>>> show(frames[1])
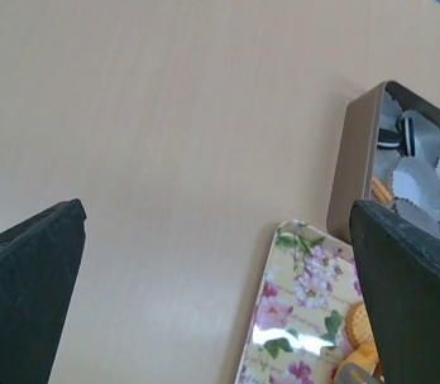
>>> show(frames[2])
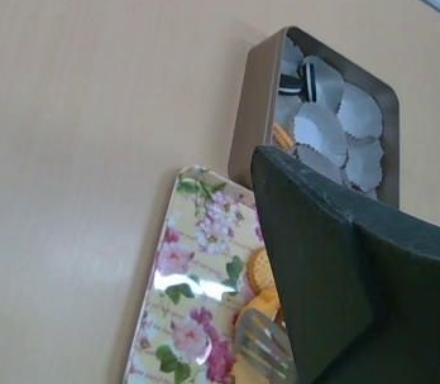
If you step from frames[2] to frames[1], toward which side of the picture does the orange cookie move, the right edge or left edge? right edge
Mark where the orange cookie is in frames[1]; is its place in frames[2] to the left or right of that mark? left
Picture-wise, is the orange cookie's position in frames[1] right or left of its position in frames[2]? right
